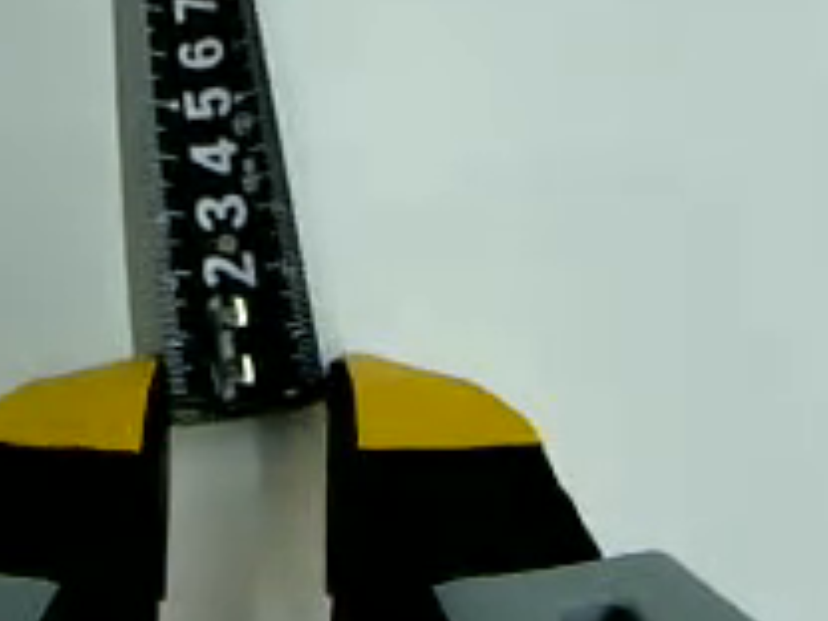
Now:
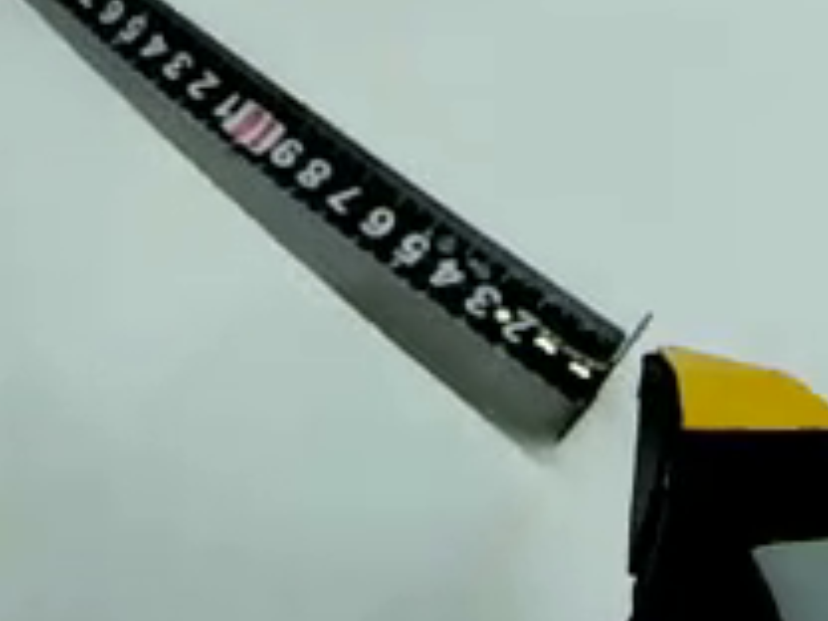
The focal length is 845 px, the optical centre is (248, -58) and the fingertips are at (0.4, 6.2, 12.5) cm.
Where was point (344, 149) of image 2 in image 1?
out of view
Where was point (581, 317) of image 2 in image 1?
[296, 315]
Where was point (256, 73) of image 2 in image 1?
out of view
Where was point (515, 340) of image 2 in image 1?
[215, 283]
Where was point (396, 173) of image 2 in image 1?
[255, 15]
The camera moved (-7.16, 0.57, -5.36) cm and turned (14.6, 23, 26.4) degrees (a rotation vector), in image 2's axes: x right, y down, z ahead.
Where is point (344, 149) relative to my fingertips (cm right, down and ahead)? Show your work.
Match in image 1: out of view, so can't triangulate
Estimated depth ≈ 19.0 cm
Right of the camera ≈ 2.2 cm
Down from the camera ≈ 4.8 cm
Offset = (right, down, depth) − fingertips = (2.2, 4.8, 19.0) − (0.4, 6.2, 12.5) = (1.8, -1.4, 6.5) cm
Between the fingers? no
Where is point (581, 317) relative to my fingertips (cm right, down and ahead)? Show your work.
Match in image 1: (296, 315)
Lens distortion: too large to triangulate
Estimated depth ≈ 15.1 cm
Right of the camera ≈ 6.8 cm
Down from the camera ≈ 7.7 cm
Offset = (right, down, depth) − fingertips = (6.8, 7.7, 15.1) − (0.4, 6.2, 12.5) = (6.4, 1.5, 2.6) cm
Between the fingers? no
